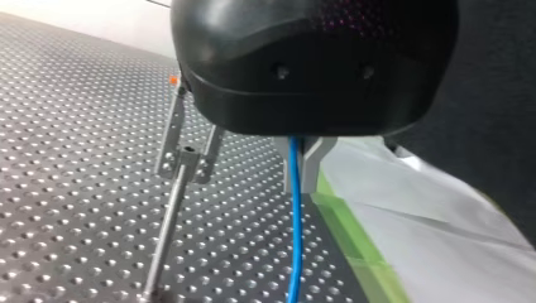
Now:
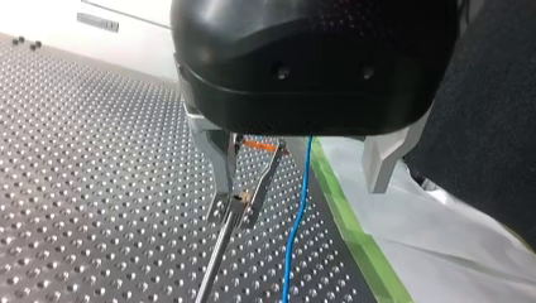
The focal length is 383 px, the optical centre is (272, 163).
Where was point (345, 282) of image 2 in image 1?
[316, 243]
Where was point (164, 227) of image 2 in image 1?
[123, 193]
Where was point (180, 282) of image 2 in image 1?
[140, 246]
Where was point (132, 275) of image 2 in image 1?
[86, 241]
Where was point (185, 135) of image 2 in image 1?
[148, 102]
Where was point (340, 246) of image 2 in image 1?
[312, 210]
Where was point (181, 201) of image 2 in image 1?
[142, 166]
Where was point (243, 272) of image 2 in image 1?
[209, 235]
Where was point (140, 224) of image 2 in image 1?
[96, 189]
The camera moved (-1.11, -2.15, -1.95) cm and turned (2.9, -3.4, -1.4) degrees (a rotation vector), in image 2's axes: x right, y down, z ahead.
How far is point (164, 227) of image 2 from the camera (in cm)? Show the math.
Same point in image 1: (123, 193)
Lens distortion: small
Without the rotation = (123, 193) rotated by (-2.9, 3.4, 1.4) degrees = (147, 208)
Disparity in y = 208 - 227 = -19 px
Pixels from centre = 208 - 163 = 45 px
Depth = (focal length × move down - pixels from centre × move ahead) / disparity = (383 × (-2.15) - 45 × (-1.95)) / (-19) = (-823.45 - (-87.75)) / (-19) = -735.7 / (-19) = 38.7 cm
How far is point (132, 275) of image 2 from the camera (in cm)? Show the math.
Same point in image 1: (86, 241)
Lens distortion: small
Without the rotation = (86, 241) rotated by (-2.9, 3.4, 1.4) degrees = (109, 255)
Disparity in x = 109 - 132 = -23 px
Pixels from centre = 109 - 272 = -163 px
Depth = (focal length × move right - pixels from centre × move ahead) / disparity = (383 × (-1.11) - (-163) × (-1.95)) / (-23) = (-425.13 - 317.85) / (-23) = -742.98 / (-23) = 32.3 cm
